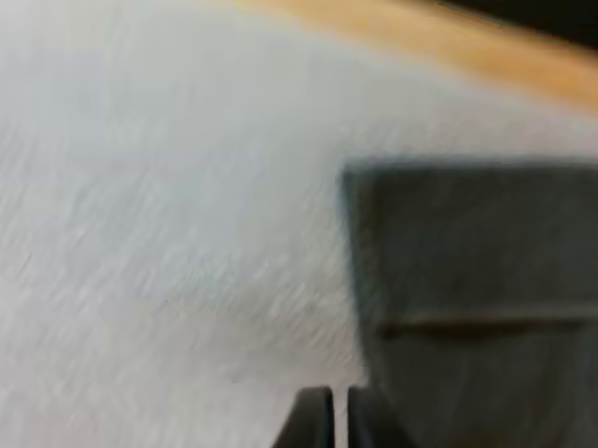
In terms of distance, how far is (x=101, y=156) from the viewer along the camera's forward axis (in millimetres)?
357

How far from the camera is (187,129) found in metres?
0.370

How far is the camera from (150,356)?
0.325 m

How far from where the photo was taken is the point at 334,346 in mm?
340

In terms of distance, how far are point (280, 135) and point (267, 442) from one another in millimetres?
172

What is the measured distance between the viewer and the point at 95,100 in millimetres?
367

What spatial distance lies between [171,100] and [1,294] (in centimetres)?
14.0

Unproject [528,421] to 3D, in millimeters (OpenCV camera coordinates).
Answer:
(122, 105, 334)

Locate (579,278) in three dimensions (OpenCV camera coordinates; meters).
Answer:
(0.170, 0.033, 0.384)

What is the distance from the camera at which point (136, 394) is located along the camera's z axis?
31.8cm

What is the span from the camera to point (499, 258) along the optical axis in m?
0.378

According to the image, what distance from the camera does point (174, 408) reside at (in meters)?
0.318

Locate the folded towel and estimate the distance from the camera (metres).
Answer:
(489, 327), 0.354 metres

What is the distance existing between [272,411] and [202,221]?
10.9cm

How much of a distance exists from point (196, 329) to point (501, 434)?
0.169 m
